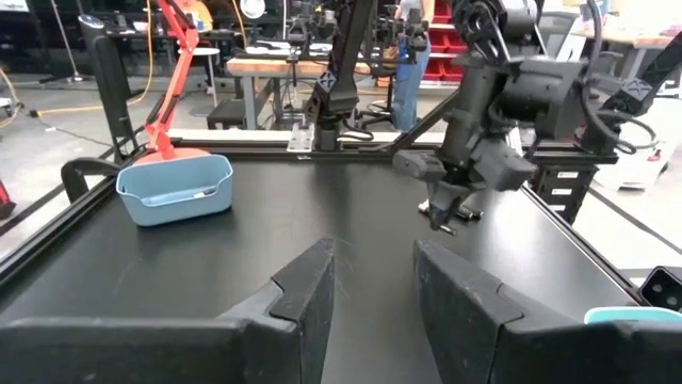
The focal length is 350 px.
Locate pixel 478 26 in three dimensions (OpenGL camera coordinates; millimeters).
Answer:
(143, 180, -362)

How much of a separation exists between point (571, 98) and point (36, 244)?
65.4 cm

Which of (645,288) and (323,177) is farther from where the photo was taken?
(323,177)

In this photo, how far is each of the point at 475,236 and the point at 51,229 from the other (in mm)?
609

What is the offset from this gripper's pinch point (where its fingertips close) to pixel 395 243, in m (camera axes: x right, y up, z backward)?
(0.063, -0.048, -0.383)

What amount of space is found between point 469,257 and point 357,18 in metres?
0.403

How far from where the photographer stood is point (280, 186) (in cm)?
64.0

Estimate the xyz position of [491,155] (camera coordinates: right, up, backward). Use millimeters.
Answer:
(165, 46, -385)

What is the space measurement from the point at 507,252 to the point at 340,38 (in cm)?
42.7

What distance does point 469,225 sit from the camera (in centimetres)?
54.0

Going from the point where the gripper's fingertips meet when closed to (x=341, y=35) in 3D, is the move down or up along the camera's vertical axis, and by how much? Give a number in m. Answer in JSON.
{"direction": "up", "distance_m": 0.287}

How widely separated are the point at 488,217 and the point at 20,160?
11.014 ft

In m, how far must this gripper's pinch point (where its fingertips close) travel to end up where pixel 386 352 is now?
0.265

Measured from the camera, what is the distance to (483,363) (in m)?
0.063

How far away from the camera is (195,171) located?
1.936ft

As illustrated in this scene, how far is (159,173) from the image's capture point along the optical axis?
0.562m

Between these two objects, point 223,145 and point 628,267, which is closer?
point 223,145

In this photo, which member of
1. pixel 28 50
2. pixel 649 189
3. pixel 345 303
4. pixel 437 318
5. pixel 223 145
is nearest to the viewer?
pixel 437 318

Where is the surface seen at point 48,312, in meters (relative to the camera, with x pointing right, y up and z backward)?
(-0.320, -0.125, -0.369)

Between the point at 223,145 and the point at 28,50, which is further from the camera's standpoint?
the point at 28,50

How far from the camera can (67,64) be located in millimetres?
3906

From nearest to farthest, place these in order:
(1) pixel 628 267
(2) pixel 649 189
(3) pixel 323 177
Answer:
(3) pixel 323 177 → (1) pixel 628 267 → (2) pixel 649 189

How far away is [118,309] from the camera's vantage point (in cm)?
37.4

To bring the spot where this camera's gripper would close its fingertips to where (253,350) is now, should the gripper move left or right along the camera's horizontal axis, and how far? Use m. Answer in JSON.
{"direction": "left", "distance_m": 0.020}

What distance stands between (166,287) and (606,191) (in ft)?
9.871

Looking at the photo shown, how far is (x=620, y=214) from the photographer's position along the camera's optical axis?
221.4cm

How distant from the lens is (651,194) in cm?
248.1
